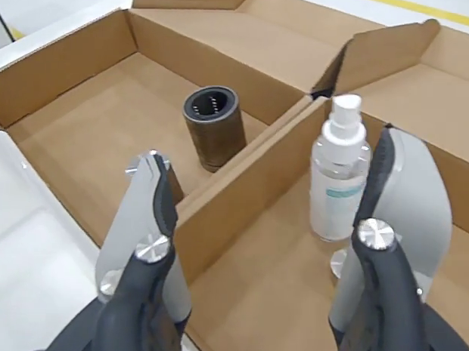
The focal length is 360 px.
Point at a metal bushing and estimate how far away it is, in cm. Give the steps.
Location: (215, 137)
Edges: (190, 135), (241, 120)
Size in the image = sqrt((241 - 190)^2 + (135 - 120)^2) = 53 px
Physical size ≈ 4.7 cm
Distance = focal length * physical size / size in the image = 360 * 4.7 / 53 = 31.9 cm
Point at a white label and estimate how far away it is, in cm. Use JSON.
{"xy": [336, 198], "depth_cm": 25.5}
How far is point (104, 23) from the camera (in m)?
0.472
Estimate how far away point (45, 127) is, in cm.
43.2
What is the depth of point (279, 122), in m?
0.309
